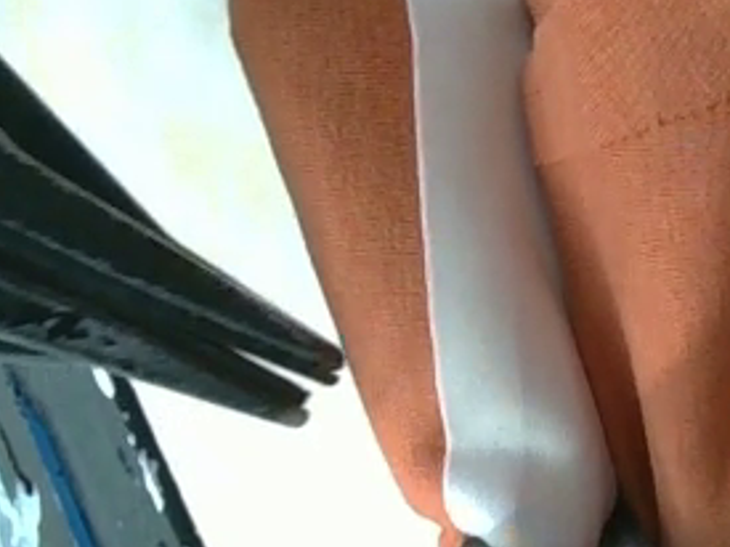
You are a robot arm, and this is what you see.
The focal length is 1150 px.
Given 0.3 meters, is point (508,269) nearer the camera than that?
Yes

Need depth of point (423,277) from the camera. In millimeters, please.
126 millimeters

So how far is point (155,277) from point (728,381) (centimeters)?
6.2 centimeters

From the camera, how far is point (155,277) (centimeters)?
13.0 centimeters

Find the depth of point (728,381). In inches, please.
4.2 inches

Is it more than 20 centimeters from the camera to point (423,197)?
No

